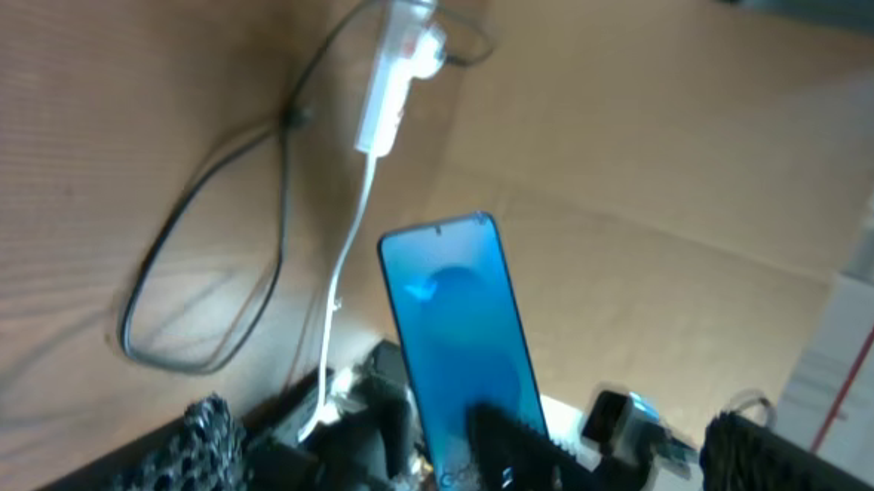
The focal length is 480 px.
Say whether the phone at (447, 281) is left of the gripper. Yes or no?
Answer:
yes
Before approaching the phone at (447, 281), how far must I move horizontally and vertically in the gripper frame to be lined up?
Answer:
14 mm to the left and 58 mm down
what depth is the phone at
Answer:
around 281 mm
